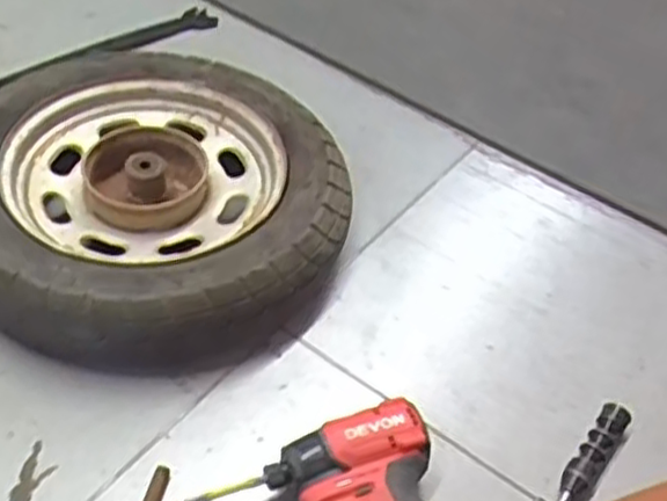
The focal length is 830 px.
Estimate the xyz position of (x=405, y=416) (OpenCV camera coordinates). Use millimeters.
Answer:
(56, 129, 650)

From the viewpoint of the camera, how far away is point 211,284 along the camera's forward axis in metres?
0.703

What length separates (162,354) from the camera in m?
0.694

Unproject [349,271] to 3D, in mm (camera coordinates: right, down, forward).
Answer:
(16, 22, 841)

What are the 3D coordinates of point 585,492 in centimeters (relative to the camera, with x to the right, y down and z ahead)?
(20.3, 19.5, 68.0)

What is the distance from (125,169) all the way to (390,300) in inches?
11.62

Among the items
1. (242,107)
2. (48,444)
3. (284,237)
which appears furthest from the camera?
(242,107)

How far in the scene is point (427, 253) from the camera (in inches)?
35.18

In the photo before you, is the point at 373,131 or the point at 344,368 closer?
the point at 344,368

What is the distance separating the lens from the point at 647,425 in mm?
735

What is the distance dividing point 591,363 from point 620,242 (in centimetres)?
19.9

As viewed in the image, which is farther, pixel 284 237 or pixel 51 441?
pixel 284 237

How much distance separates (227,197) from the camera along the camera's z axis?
2.780ft

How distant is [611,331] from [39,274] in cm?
54.1

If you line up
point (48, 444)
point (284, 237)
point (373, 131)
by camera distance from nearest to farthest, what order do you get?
1. point (48, 444)
2. point (284, 237)
3. point (373, 131)

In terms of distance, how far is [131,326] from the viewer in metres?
0.680

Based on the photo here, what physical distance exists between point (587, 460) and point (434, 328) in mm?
186

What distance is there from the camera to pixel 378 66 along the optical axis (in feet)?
3.599

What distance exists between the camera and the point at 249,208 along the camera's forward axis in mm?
832

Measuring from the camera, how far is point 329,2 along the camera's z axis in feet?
3.724

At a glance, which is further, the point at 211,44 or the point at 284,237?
the point at 211,44

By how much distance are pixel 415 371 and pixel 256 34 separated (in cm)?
61.8

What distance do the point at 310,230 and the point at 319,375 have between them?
13.1 cm
